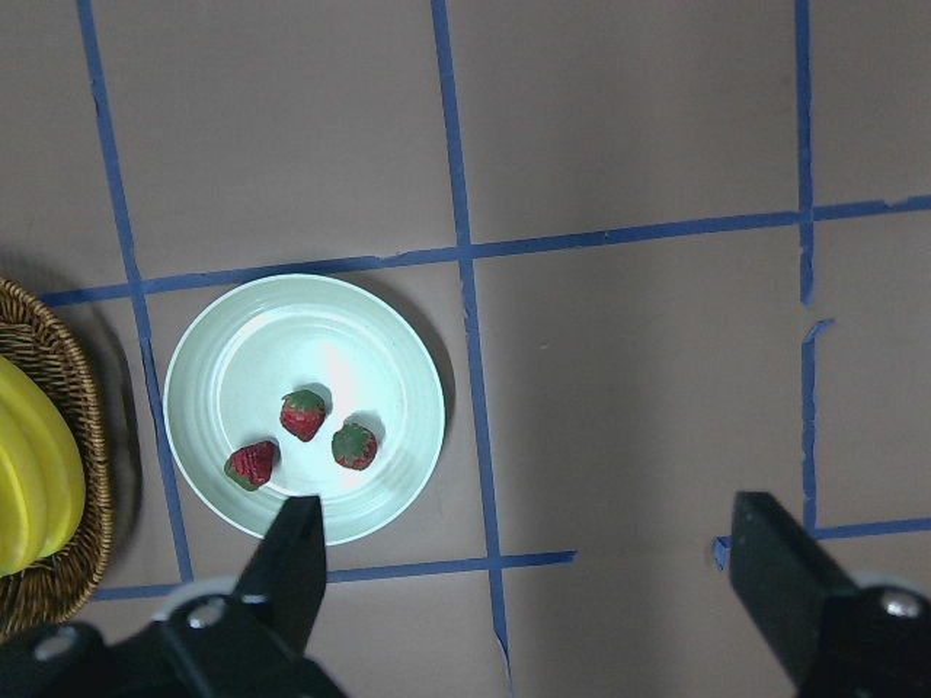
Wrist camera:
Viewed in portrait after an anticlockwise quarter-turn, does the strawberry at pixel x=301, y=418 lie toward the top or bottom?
bottom
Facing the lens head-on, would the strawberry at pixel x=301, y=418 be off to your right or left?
right
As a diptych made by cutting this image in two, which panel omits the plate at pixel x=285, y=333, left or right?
right
